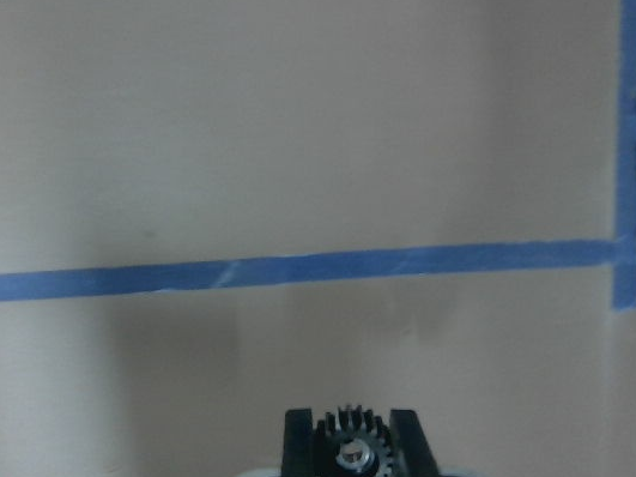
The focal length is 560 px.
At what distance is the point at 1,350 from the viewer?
0.670ft

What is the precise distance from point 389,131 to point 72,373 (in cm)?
14.5

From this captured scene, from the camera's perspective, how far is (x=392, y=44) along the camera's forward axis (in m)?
0.18

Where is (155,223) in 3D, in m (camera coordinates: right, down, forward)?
(-0.056, -0.005, 0.193)

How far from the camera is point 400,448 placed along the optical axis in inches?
5.28

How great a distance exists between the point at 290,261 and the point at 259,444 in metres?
0.07

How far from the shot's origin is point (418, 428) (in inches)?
5.62

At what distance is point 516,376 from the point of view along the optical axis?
0.21 meters

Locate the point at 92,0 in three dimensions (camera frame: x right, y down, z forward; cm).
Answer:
(-7.0, -7.4, 17.4)

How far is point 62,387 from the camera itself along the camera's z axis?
20.8cm

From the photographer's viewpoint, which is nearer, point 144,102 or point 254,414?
point 144,102

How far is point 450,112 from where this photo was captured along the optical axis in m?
0.18

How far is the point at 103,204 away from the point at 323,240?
0.08 m

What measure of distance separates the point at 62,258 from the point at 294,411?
0.336 feet

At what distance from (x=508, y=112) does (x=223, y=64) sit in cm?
9.4

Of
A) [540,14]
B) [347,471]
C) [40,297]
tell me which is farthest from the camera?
[40,297]

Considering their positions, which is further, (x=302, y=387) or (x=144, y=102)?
(x=302, y=387)

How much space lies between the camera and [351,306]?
0.20 m

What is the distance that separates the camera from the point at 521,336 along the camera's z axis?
0.677ft

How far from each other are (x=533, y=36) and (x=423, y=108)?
0.04 m

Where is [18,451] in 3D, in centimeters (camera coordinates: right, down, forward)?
(-11.6, 8.3, 21.5)

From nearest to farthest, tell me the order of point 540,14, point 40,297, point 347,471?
point 347,471 < point 540,14 < point 40,297
